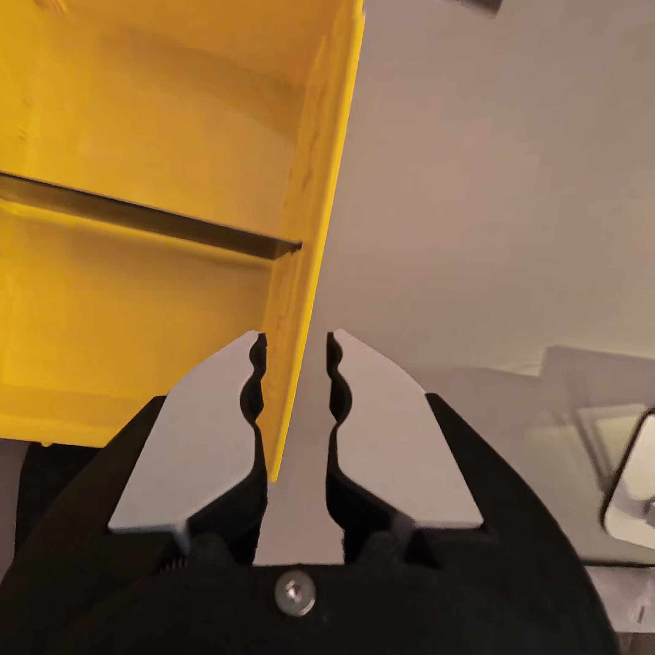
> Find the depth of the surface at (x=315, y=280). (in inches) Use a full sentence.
The camera is separated from the surface at (x=315, y=280) by 7.2 in.
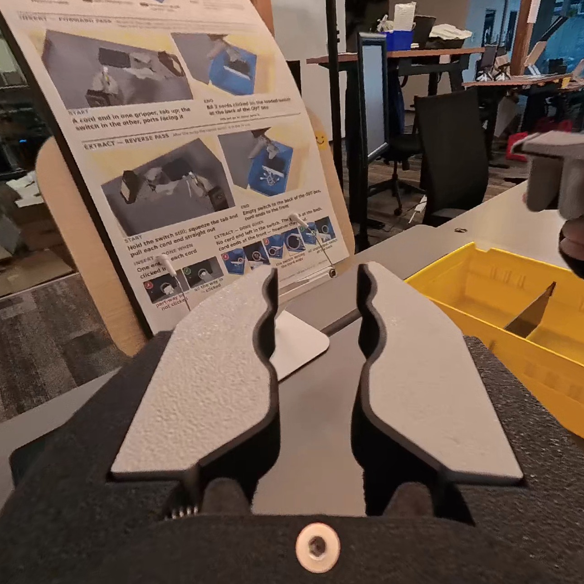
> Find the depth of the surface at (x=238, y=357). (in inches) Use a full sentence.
The camera is separated from the surface at (x=238, y=357) by 3.4 in.
